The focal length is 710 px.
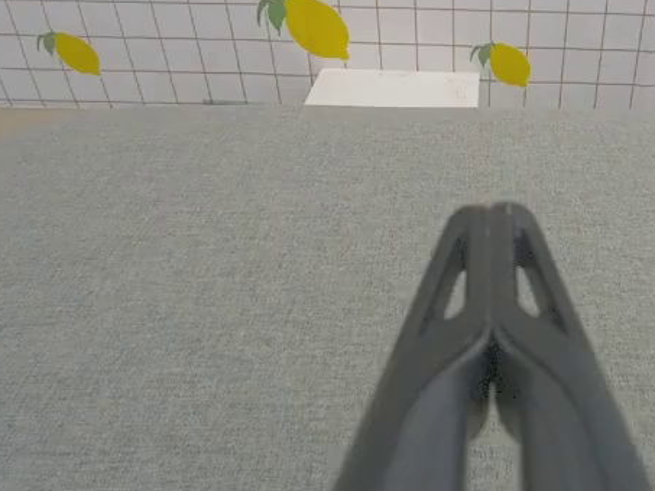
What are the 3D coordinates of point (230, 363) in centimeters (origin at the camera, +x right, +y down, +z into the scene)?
(-3.6, 4.4, 28.5)

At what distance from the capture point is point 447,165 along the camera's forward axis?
0.38 meters

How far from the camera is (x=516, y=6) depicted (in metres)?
0.85

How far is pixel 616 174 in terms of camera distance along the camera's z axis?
35.2cm

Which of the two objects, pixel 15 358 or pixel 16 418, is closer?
pixel 16 418

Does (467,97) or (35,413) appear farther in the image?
(467,97)

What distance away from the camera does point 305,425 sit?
25.8 centimetres

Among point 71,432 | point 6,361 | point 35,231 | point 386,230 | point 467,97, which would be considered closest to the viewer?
point 71,432

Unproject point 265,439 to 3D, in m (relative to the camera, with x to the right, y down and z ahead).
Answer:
(-0.020, 0.066, 0.256)

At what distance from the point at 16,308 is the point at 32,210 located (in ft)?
0.27

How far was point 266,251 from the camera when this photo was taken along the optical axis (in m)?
0.33

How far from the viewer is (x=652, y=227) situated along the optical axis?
31.0 centimetres

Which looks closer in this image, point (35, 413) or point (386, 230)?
point (35, 413)

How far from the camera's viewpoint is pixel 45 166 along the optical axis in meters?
0.44

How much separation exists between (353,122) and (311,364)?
0.651 feet

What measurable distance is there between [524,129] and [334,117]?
119mm

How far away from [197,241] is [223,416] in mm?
107

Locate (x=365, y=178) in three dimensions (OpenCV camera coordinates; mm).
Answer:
(20, -36, 373)

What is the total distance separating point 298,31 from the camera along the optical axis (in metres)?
0.94

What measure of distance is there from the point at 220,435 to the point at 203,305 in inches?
2.66

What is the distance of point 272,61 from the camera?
0.98m

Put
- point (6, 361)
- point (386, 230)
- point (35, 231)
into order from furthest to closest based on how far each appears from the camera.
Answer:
point (35, 231) > point (386, 230) > point (6, 361)

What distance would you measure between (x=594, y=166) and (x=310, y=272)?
0.539 feet
